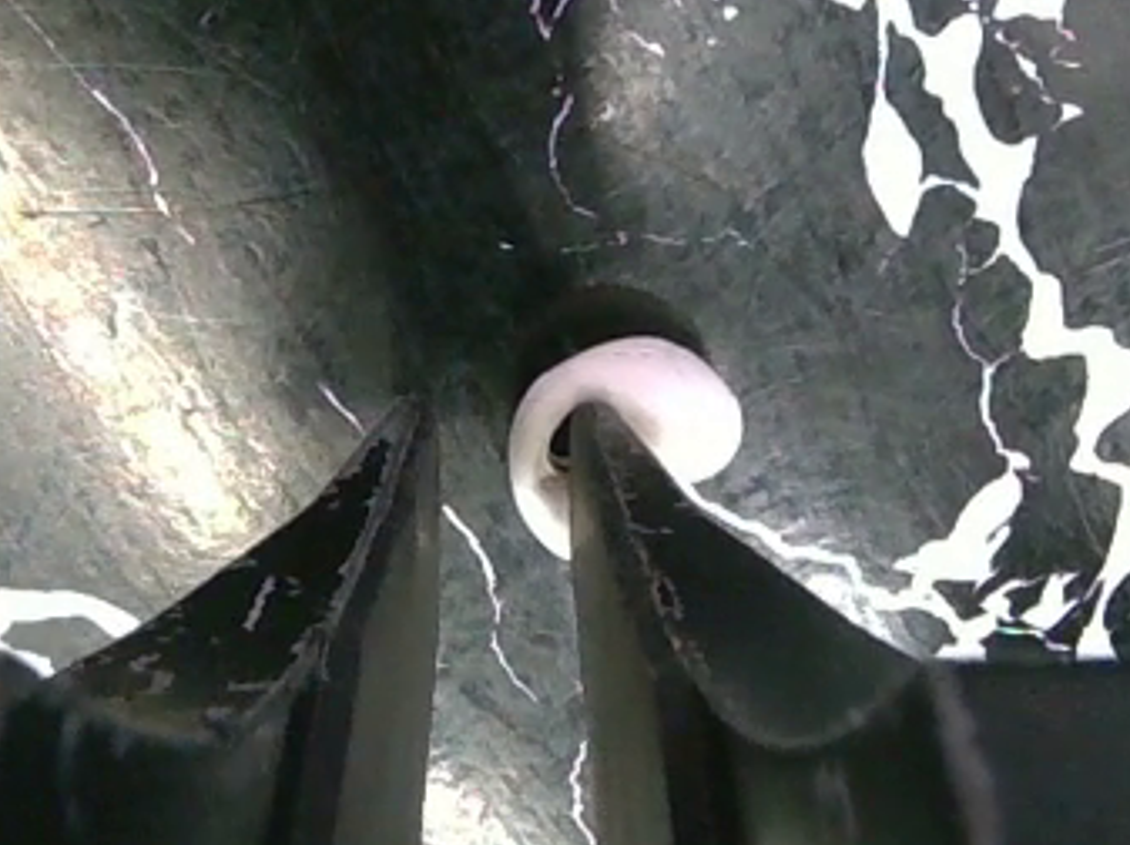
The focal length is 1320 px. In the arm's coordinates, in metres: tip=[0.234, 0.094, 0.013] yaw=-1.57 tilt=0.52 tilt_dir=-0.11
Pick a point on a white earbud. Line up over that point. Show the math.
White earbud: at (668, 393)
Going straight down, the gripper lands at: (494, 405)
Gap right in the image ≈ 0.020 m
Gap up in the image ≈ 0.004 m
Image right, in the arm's axes = (cos(yaw), sin(yaw)) = (cos(-1.57), sin(-1.57)) = (0.001, -1.000)
Image up, in the arm's axes = (-sin(yaw), cos(yaw)) = (1.000, 0.001)
Move = gap right × image right + gap up × image up = 0.020 × (0.001, -1.000) + 0.004 × (1.000, 0.001) = (0.004, -0.020) m
Goal = tip + move = (0.234, 0.094) + (0.004, -0.020) = (0.238, 0.074) m
Length of the move = √(0.004² + (-0.020)²) = 0.02040 m
Lined up before the move (within 0.02 m)? 0.02040 ≥ 0.02, so no
